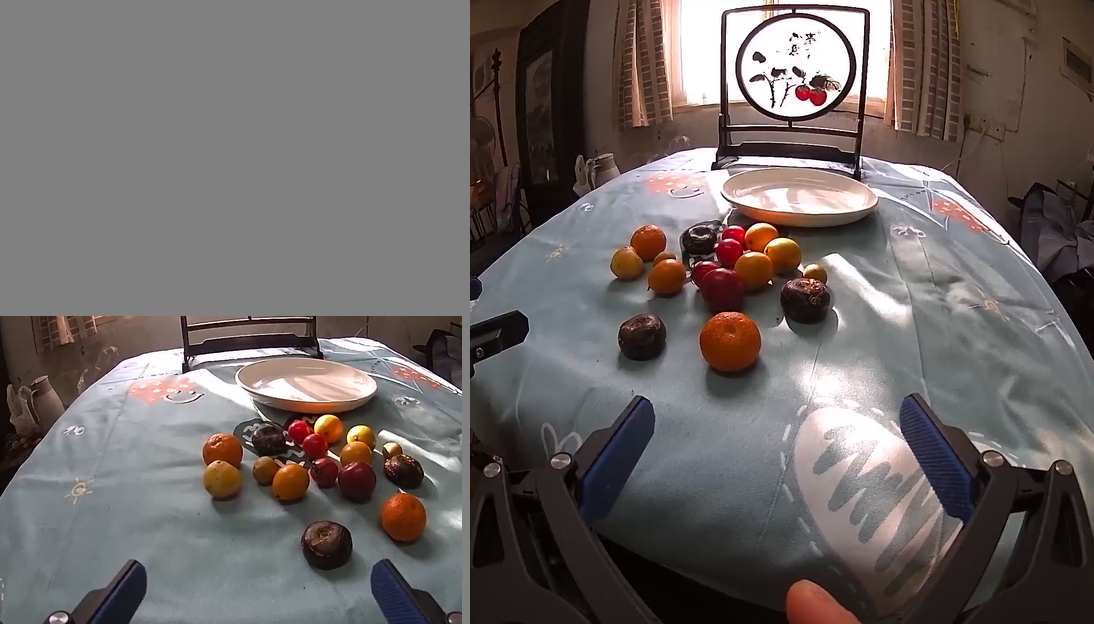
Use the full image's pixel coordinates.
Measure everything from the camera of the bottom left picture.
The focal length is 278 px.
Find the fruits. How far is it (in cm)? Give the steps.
Position in the image: (316, 462)
Endpoints: (319, 458), (331, 488)
Size in the image = √((331 - 319)² + (488 - 458)²) = 32 px
Real size ≈ 3.3 cm
Depth = focal length · real size / size in the image = 278 · 3.3 / 32 = 28.7 cm
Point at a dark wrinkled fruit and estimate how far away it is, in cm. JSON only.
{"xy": [326, 544], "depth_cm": 20.8}
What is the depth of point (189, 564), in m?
0.22
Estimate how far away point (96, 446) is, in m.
0.37
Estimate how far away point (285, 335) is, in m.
0.67
